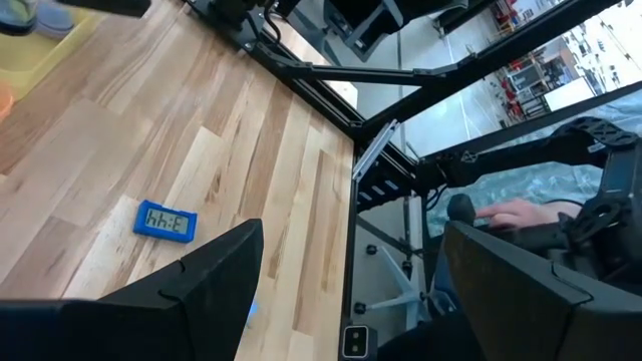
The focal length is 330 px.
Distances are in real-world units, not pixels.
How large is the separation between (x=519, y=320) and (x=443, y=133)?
3719 millimetres

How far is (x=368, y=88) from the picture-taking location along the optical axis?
2.701m

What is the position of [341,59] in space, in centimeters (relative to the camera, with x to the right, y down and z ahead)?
(12.5, -84.6, 221.7)

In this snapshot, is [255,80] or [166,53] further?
[255,80]

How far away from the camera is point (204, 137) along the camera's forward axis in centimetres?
45.9

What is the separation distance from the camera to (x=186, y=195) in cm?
40.9

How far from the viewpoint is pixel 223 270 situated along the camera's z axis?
0.243 ft

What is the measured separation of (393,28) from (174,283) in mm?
2076

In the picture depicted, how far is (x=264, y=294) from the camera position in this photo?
43.5cm

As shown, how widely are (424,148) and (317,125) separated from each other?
2567 millimetres

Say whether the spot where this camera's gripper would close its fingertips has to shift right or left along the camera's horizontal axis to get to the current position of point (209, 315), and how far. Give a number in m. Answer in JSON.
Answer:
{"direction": "left", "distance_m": 0.034}

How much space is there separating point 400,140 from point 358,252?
1.305 m

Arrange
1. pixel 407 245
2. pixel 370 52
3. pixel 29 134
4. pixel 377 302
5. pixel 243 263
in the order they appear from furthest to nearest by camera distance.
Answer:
pixel 407 245 > pixel 370 52 > pixel 377 302 > pixel 29 134 > pixel 243 263

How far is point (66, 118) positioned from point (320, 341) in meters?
0.423

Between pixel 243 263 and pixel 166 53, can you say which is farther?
pixel 166 53

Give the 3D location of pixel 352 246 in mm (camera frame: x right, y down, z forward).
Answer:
(55, 117, 607)

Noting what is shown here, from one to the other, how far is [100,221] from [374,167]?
59.0 cm

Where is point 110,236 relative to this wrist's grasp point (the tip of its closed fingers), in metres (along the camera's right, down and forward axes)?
(-0.229, 0.035, 0.223)

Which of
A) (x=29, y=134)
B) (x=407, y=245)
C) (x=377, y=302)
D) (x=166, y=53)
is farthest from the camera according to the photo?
(x=407, y=245)

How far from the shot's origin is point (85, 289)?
0.991 ft

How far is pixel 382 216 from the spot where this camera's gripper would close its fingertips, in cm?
219.9

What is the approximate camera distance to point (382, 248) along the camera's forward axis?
80.05 inches

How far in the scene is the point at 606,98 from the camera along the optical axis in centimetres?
220.8

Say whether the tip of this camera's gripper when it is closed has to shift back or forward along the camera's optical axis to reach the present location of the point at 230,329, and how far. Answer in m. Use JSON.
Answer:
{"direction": "back", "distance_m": 0.030}

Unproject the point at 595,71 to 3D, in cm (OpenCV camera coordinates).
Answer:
(326.2, -134.1, 385.3)

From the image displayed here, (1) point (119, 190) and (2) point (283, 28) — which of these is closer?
(1) point (119, 190)

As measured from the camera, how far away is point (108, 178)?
0.350m
